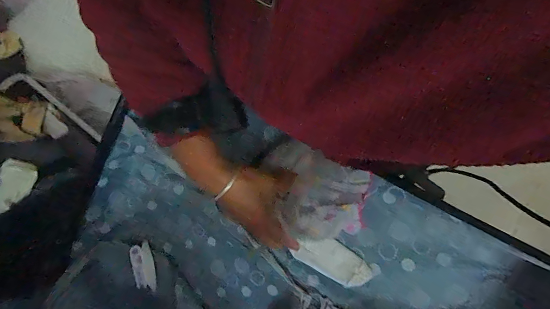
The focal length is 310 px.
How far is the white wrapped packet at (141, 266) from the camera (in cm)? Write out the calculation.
Endpoints: (141, 241), (154, 292)
Physical size ≈ 9.1 cm
Apparent size = √((154 - 141)² + (292 - 241)²) = 53 px
Distance = focal length × physical size / apparent size = 310 × 9.1 / 53 = 53.2 cm
